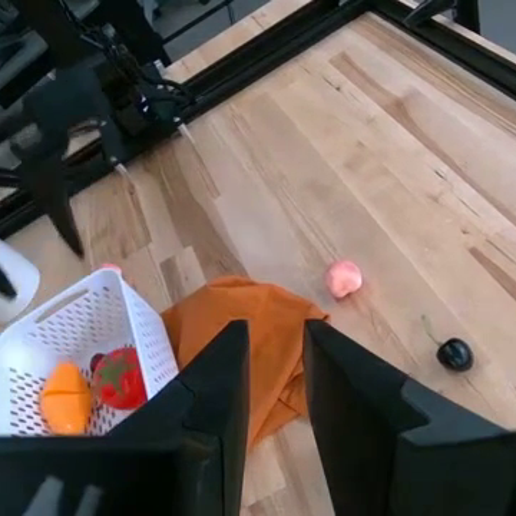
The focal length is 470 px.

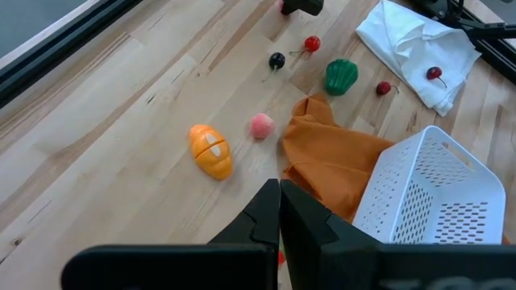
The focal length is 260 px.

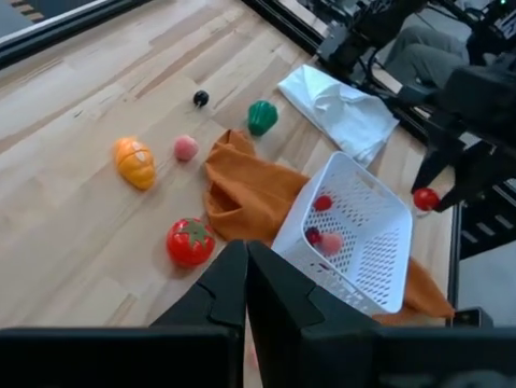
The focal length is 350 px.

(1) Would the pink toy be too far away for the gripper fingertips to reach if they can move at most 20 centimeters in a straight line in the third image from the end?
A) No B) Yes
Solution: B
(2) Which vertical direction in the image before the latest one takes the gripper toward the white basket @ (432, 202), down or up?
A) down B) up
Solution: A
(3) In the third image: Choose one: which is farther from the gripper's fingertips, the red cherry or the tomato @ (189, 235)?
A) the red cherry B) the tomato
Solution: A
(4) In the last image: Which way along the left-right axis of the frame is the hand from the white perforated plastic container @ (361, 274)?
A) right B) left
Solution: B
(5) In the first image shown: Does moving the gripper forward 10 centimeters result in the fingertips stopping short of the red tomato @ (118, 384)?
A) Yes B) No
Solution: A
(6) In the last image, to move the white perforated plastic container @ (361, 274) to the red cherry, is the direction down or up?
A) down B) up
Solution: B
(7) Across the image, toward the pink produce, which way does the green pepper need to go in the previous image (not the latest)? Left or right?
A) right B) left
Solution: B
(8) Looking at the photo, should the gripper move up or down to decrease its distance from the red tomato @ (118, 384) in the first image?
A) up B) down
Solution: B
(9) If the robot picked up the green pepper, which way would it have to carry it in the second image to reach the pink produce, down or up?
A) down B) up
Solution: A
